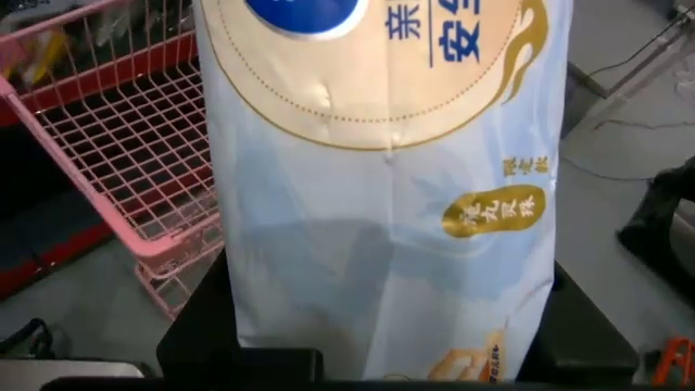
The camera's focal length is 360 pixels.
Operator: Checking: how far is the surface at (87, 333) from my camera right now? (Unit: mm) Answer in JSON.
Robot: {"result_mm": 881}
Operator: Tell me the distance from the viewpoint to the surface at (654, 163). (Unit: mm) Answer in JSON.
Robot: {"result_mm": 1686}
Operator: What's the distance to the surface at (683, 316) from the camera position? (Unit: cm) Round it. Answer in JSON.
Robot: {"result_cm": 135}
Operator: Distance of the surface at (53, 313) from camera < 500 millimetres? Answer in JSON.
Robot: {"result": false}
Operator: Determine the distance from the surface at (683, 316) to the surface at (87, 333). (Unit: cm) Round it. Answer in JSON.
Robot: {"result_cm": 201}
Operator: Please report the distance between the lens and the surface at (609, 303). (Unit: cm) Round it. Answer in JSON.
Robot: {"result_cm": 129}
